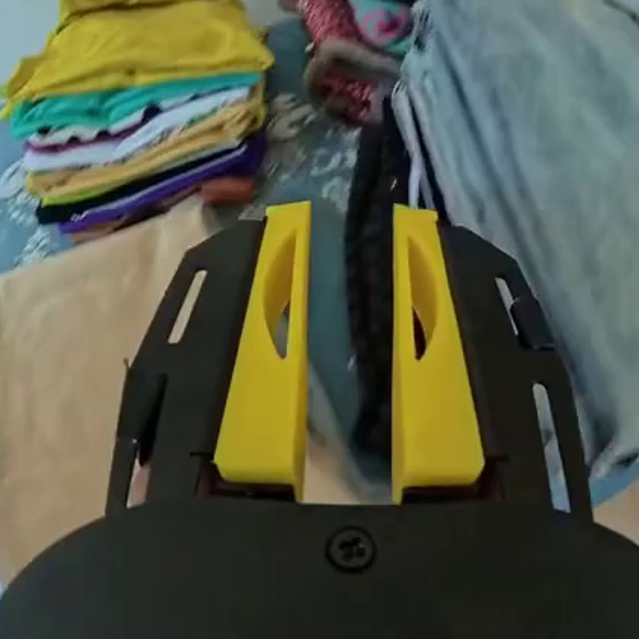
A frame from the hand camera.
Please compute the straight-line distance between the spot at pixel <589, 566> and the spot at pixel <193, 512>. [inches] Roughly 2.1 inches in a straight line.
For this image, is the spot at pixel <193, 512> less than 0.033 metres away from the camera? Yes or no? No
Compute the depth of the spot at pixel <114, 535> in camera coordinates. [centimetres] The spot at pixel <114, 535> sits about 5.3 centimetres away.
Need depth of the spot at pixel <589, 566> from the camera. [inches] Maybe 1.9 inches.
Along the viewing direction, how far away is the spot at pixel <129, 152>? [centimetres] Estimated at 41.3 centimetres.
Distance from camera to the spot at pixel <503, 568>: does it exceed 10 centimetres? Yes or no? No
